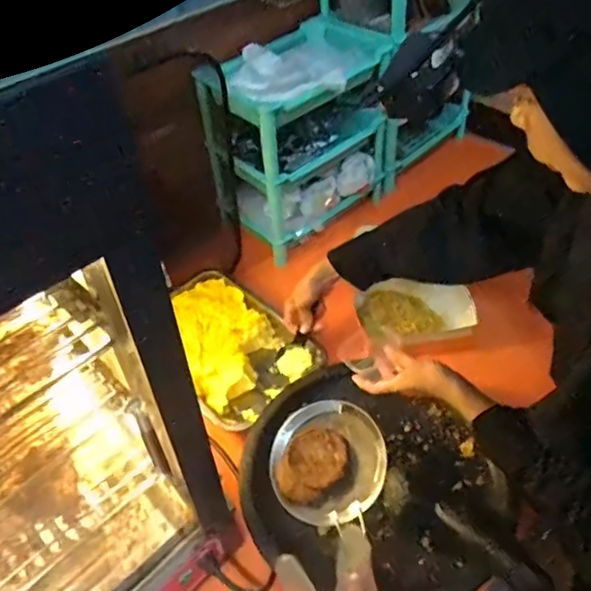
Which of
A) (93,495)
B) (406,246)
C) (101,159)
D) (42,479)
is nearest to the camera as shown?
(42,479)

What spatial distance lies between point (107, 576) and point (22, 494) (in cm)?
13.1

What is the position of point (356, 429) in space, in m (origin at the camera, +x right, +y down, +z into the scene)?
(0.081, 0.178, 0.768)

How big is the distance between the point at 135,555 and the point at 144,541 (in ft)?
0.054

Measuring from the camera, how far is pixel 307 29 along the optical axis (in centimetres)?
108.2

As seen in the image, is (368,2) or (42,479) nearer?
(42,479)

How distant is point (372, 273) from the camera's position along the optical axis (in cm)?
85.3

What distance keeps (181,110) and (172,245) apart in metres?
0.232

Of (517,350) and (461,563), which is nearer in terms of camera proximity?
(461,563)

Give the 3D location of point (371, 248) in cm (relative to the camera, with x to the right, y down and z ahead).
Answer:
(11.0, -6.8, 83.4)

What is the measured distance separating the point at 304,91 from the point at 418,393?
0.509m

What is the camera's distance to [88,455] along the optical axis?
2.255ft

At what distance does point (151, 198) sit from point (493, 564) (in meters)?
0.740

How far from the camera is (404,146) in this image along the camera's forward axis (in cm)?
128.1

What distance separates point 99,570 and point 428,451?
44.1cm

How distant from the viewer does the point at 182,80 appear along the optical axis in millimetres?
970

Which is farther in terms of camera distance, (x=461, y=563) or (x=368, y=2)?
(x=368, y=2)

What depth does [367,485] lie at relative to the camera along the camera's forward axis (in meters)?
0.727

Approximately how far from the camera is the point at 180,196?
101.2cm

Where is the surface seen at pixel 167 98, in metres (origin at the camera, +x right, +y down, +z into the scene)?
(-0.215, -0.331, 0.959)

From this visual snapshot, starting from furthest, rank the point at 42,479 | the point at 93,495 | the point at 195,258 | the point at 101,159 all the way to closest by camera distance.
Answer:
the point at 195,258 > the point at 101,159 > the point at 93,495 > the point at 42,479

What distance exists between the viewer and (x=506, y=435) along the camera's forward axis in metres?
0.644

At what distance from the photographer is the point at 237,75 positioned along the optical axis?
3.359 feet
